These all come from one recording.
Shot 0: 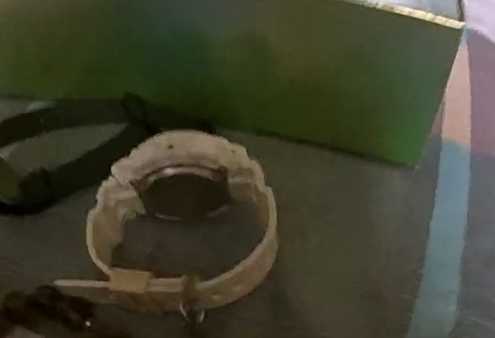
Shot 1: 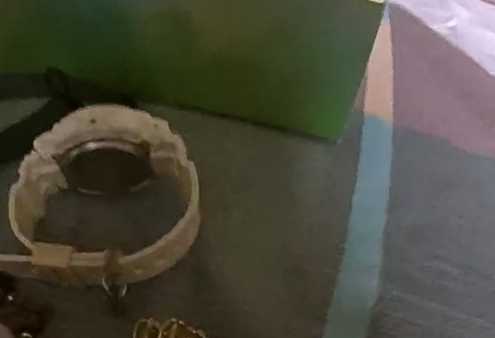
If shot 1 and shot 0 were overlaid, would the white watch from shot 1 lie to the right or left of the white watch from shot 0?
left

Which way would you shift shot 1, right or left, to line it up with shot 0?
right

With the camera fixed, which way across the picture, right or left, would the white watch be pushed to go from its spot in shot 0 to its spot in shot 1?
left

